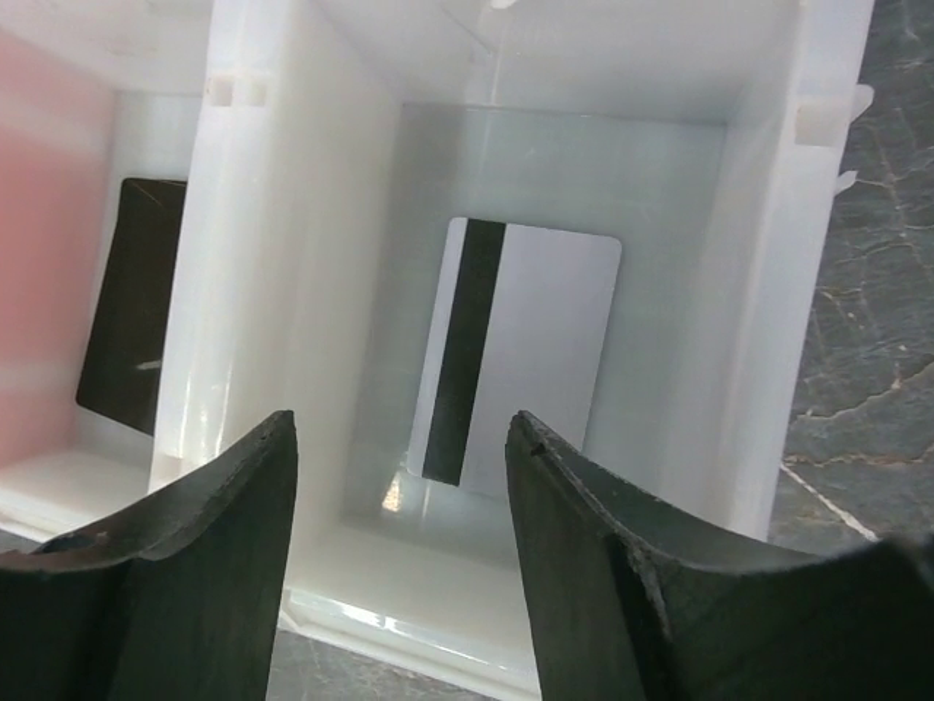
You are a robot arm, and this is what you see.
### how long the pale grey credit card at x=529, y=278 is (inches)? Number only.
3.4

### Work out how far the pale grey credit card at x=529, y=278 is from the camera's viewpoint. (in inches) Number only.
7.8

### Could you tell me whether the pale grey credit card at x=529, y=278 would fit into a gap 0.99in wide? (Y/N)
N

